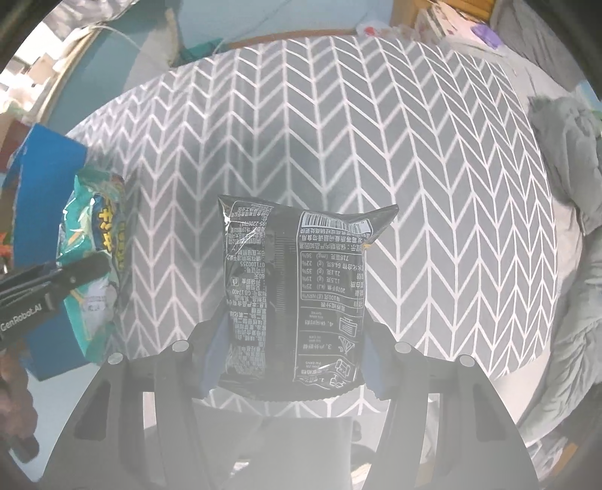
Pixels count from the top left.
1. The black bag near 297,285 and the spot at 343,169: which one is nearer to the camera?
The black bag near 297,285.
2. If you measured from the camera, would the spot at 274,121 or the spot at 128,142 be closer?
The spot at 274,121.
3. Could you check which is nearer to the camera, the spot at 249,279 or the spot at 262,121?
The spot at 249,279.
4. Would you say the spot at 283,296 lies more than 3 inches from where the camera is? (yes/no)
Yes.
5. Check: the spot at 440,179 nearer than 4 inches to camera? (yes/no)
No.
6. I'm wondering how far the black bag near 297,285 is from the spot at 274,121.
Approximately 4.9 inches.
